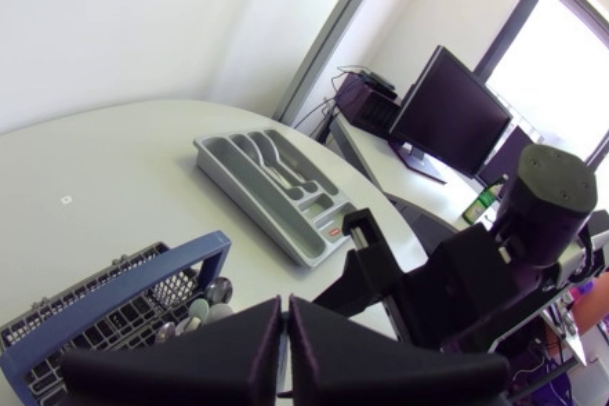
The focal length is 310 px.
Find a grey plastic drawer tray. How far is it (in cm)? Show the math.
Location: (268, 187)
Edge pixels: (226, 134), (337, 245)
Size in the image = √((337 − 226)² + (245 − 134)²) = 157 px
Physical size ≈ 36.1 cm
Distance = focal length × physical size / size in the image = 310 × 36.1 / 157 = 71.3 cm
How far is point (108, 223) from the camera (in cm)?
45.5
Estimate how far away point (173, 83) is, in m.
0.822
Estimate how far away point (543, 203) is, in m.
0.124
